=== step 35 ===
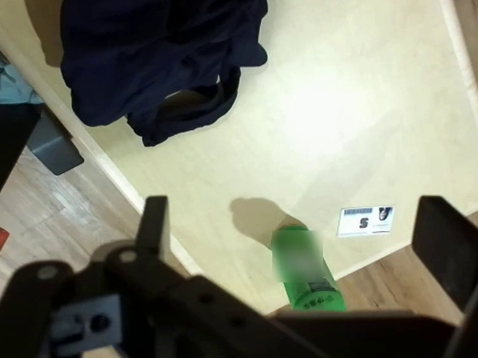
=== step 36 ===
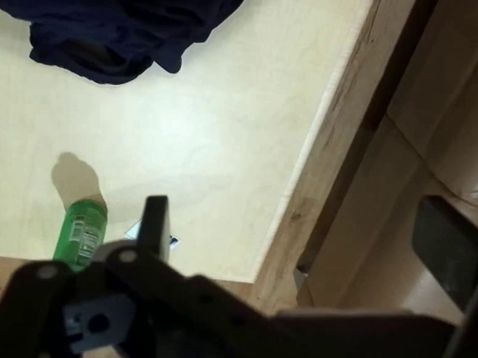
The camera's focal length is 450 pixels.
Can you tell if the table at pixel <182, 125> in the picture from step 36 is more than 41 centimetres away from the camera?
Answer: yes
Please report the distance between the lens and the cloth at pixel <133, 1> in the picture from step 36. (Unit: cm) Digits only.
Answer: 43.3
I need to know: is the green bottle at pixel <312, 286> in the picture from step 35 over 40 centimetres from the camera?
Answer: yes
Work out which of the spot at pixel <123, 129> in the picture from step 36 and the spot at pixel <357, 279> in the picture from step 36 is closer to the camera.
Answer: spot at pixel <123, 129> in the picture from step 36
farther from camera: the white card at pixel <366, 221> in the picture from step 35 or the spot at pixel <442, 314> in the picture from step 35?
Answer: spot at pixel <442, 314> in the picture from step 35
